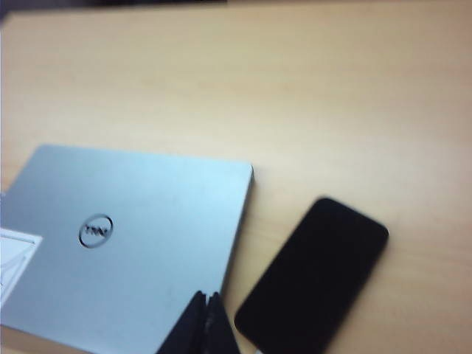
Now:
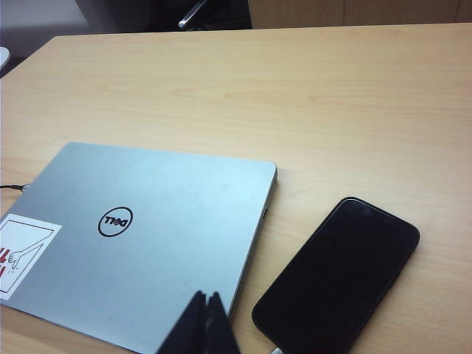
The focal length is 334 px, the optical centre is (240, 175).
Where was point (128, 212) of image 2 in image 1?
[108, 220]
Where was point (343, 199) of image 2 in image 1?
[317, 199]
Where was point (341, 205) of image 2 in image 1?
[315, 205]
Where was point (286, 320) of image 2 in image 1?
[266, 323]
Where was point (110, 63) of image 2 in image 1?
[76, 50]
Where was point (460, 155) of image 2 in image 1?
[429, 148]
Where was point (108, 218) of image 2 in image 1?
[89, 228]
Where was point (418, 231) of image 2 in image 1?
[387, 230]
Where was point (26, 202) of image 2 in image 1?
[4, 213]
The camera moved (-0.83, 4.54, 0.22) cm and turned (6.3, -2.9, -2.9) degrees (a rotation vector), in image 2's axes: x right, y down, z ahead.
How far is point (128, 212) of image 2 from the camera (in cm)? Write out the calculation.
In image 1: (108, 220)
Lens distortion: small
Corrected for the turn = (108, 220) rotated by (-6.3, 2.9, 2.9) degrees = (122, 250)
Parallax in y = 250 − 212 = 38 px
Pixels from centre = 250 − 175 = 75 px
Depth = (focal length × move down − pixels from centre × move ahead) ÷ parallax = (334 × 4.54 − 75 × 0.22) ÷ 38 = (1516.36 − 16.5) ÷ 38 = 1499.86 ÷ 38 = 39.5 cm
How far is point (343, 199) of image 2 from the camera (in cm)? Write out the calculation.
In image 1: (317, 199)
Lens distortion: small
Corrected for the turn = (317, 199) rotated by (-6.3, 2.9, 2.9) degrees = (334, 241)
Parallax in y = 241 − 199 = 42 px
Pixels from centre = 241 − 175 = 66 px
Depth = (focal length × move down − pixels from centre × move ahead) ÷ parallax = (334 × 4.54 − 66 × 0.22) ÷ 42 = (1516.36 − 14.52) ÷ 42 = 1501.84 ÷ 42 = 35.8 cm
